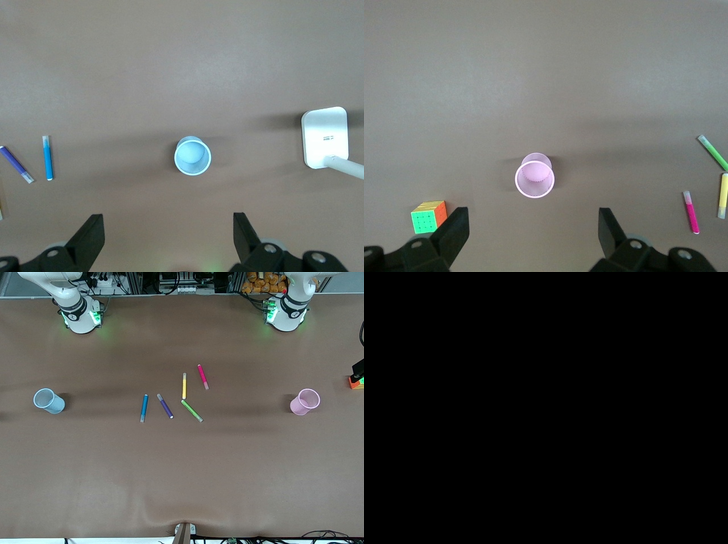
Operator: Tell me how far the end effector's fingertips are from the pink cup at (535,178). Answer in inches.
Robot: around 17.0in
